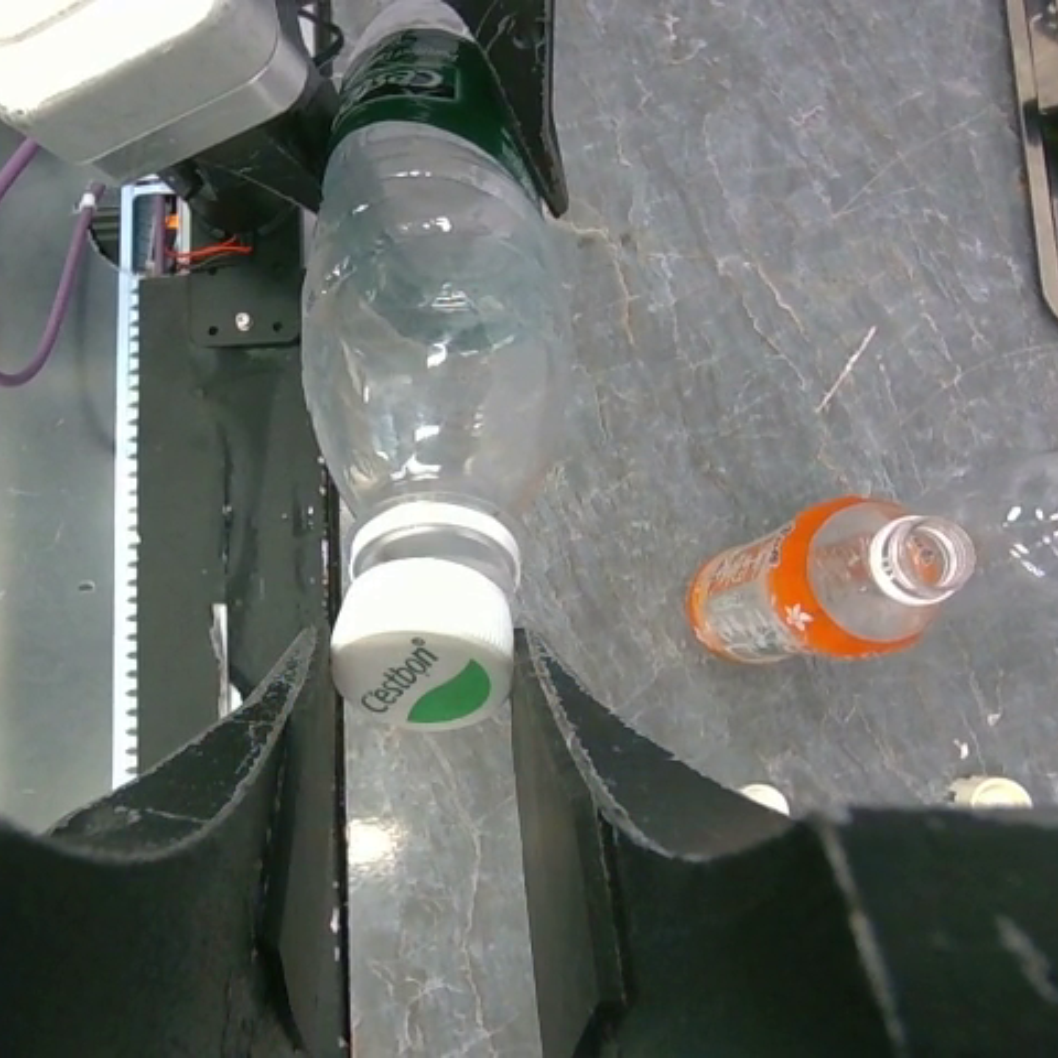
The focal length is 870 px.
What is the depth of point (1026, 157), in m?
0.537
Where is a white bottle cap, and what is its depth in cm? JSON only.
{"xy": [422, 644], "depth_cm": 12.9}
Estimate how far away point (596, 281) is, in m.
0.535
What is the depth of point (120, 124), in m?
0.126
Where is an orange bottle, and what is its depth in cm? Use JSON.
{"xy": [851, 578], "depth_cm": 30.8}
